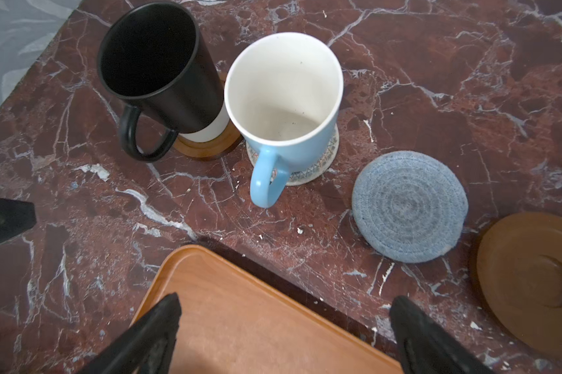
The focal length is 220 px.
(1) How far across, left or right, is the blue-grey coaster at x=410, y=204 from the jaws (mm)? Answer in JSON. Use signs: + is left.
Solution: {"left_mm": -131}
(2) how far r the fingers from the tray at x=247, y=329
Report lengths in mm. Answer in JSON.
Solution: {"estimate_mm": 155}
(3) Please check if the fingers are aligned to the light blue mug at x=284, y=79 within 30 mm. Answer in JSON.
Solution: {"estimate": false}
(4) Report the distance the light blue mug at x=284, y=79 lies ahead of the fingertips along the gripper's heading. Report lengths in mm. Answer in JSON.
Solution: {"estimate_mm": 150}
